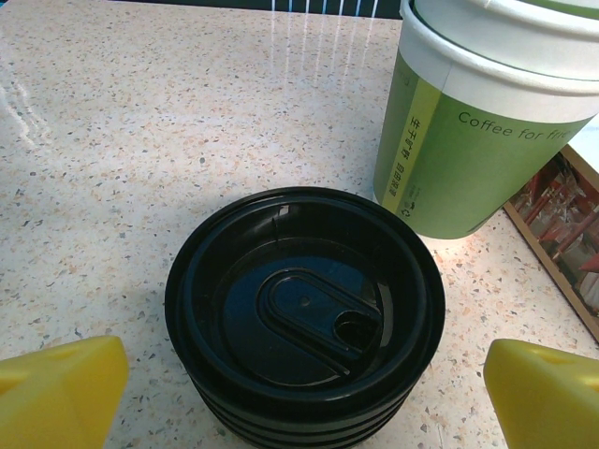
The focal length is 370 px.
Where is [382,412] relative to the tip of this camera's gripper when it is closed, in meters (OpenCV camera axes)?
(0.022, 0.018, 0.007)

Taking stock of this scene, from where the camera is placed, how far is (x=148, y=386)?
0.146 meters

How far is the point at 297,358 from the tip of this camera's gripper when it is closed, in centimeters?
2.8

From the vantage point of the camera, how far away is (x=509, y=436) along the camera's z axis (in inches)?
3.29

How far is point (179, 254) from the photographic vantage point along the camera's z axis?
12.5 centimetres

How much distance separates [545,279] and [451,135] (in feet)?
0.370

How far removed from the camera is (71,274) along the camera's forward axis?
175mm

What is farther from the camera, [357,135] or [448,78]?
[357,135]

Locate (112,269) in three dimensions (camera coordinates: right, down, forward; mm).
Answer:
(-92, 23, 179)

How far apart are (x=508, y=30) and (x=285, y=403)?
0.121m

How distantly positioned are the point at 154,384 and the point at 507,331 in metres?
0.162

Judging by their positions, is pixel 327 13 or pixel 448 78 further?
pixel 327 13

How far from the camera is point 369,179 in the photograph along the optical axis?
0.234 m

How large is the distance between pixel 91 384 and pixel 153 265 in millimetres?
107

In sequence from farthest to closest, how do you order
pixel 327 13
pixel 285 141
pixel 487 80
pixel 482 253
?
pixel 327 13
pixel 285 141
pixel 482 253
pixel 487 80

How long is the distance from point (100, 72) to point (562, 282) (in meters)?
0.347

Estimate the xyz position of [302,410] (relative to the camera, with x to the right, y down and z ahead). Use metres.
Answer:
(0.001, 0.049, 0.094)

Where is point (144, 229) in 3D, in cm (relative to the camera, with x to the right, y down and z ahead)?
(-8.3, 0.3, 19.5)

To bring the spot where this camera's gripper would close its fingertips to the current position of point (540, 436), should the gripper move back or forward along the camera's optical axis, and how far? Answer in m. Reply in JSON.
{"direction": "back", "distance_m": 0.020}

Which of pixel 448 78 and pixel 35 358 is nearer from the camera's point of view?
pixel 35 358

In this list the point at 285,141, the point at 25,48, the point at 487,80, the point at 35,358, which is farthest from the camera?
the point at 25,48

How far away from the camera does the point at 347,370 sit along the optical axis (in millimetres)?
115

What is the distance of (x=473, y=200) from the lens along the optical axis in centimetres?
16.3

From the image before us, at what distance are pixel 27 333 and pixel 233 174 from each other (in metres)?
0.130

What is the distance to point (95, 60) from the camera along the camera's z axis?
30.0 centimetres

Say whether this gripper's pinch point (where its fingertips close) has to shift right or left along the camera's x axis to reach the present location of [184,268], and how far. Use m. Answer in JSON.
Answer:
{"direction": "left", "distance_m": 0.040}

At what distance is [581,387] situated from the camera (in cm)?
6.5
